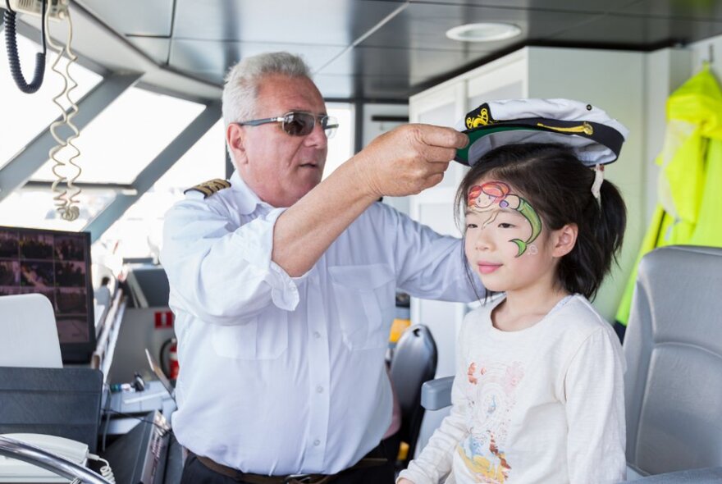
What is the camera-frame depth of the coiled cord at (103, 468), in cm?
154.1
